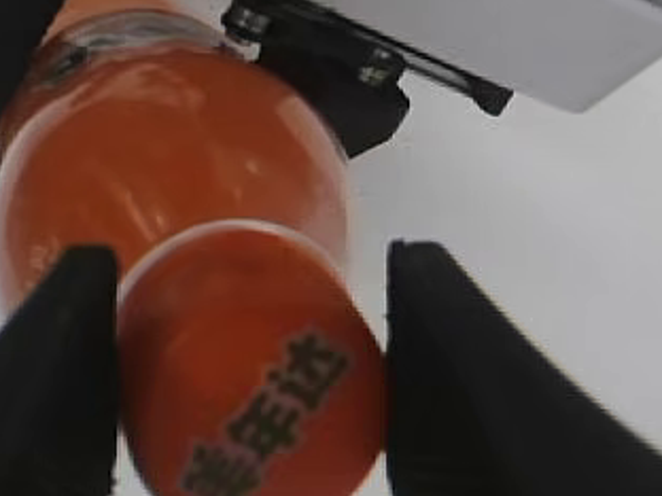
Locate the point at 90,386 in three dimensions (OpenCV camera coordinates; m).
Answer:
(-0.023, 0.013, 0.102)

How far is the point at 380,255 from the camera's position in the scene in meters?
0.38

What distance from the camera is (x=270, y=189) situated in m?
0.14

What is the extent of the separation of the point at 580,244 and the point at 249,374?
0.32m

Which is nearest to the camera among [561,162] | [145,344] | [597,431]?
[597,431]

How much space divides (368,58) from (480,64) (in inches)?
3.01

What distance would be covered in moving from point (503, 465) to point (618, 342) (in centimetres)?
35.9

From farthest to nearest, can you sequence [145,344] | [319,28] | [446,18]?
[319,28]
[446,18]
[145,344]

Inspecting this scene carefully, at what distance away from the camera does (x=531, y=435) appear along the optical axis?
84mm

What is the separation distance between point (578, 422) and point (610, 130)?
326 millimetres

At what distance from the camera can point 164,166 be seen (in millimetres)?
140

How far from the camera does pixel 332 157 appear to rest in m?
0.16

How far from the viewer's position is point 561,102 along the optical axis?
16.2 cm

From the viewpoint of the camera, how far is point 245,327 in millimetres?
106

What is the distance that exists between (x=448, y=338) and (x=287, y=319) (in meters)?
0.02

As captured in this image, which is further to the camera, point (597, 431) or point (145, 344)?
point (145, 344)

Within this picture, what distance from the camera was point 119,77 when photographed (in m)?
0.15

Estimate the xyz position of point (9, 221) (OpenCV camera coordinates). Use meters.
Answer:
(-0.046, -0.004, 0.146)

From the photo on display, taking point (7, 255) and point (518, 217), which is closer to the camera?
point (7, 255)

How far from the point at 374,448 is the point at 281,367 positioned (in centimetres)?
1.5

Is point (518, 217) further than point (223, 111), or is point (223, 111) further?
point (518, 217)

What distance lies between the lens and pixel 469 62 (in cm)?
15.2

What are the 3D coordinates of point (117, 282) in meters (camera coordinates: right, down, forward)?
(-0.023, 0.004, 0.114)
